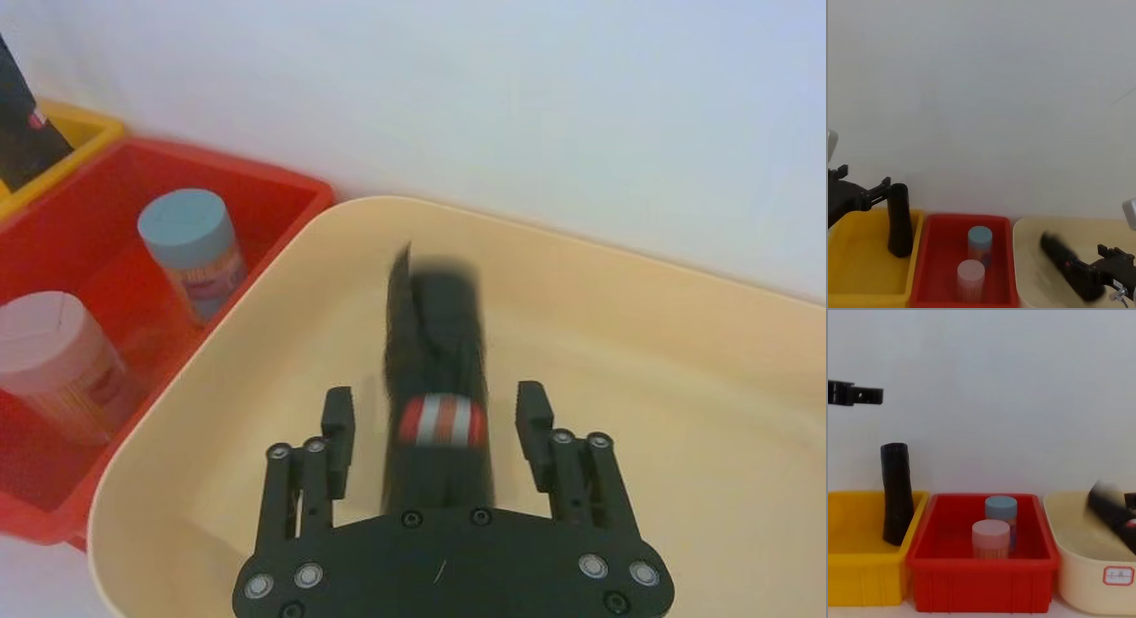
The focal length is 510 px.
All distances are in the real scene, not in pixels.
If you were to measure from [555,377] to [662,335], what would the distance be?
0.225 feet

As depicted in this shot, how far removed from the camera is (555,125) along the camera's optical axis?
0.259 m

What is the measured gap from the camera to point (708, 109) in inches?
8.77

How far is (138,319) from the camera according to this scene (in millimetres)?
343

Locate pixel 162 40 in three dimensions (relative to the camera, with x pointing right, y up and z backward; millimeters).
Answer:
(-162, 171, -320)

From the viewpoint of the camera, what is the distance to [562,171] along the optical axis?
0.275 meters

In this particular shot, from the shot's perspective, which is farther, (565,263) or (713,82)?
(565,263)

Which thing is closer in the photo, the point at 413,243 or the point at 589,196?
the point at 589,196

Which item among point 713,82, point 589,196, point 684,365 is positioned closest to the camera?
point 713,82

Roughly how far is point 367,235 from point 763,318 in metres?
0.230

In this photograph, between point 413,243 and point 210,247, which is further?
point 413,243

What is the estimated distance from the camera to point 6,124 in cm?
32.3

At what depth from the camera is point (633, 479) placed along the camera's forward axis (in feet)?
0.897

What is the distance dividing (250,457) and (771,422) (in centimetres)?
30.0

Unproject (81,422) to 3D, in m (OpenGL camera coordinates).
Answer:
(-0.176, -0.060, -0.265)

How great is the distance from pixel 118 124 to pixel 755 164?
0.413 meters

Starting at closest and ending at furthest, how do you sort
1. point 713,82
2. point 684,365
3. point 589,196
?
point 713,82 < point 589,196 < point 684,365

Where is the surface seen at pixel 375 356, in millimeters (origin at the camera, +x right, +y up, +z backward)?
(-26, -31, -323)

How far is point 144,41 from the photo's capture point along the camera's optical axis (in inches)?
12.83

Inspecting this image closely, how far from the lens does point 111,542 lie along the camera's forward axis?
0.195 meters

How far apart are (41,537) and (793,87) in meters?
0.346

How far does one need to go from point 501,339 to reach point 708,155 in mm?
155

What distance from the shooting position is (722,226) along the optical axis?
258 millimetres
